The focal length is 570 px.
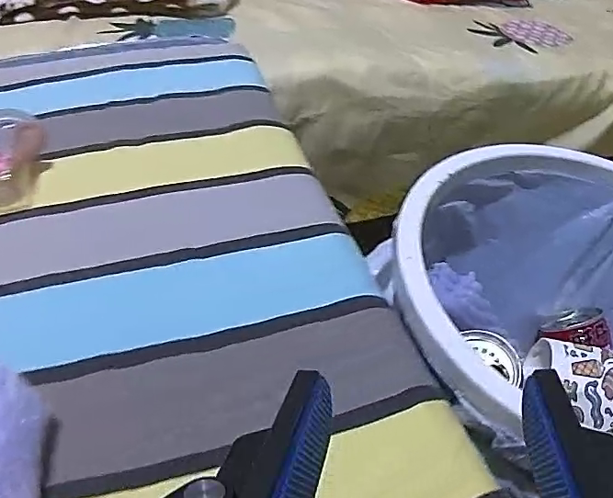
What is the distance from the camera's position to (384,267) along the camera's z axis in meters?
0.30

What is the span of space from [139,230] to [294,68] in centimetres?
37.1

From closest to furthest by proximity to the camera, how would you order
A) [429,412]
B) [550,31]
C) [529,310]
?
[429,412] → [529,310] → [550,31]

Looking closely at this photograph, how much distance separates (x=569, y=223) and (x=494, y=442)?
209mm

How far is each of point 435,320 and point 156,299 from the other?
0.398ft

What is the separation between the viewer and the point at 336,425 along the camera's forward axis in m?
0.20

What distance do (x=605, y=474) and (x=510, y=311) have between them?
1.059 ft

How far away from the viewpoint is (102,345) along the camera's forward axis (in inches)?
8.72

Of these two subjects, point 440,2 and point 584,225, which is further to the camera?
point 440,2

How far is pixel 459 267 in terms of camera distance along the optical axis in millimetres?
371

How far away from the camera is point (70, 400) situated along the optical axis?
0.660 ft

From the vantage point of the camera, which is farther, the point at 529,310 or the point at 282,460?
the point at 529,310

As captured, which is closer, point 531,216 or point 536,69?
point 531,216

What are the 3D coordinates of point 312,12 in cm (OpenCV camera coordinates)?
(-0.2, -31.6, 71.8)

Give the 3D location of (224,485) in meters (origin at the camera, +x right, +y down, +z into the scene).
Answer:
(-0.014, 0.037, 0.084)

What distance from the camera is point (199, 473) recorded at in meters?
0.18

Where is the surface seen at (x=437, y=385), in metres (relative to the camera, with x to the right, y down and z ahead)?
(0.052, 0.056, 0.223)

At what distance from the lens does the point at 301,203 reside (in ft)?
0.98

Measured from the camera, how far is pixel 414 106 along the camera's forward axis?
0.62 meters

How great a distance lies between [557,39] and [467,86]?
0.27 meters

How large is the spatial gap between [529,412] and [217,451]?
0.403 feet

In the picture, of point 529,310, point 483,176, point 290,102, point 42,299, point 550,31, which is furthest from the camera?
point 550,31

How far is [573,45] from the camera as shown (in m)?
0.76
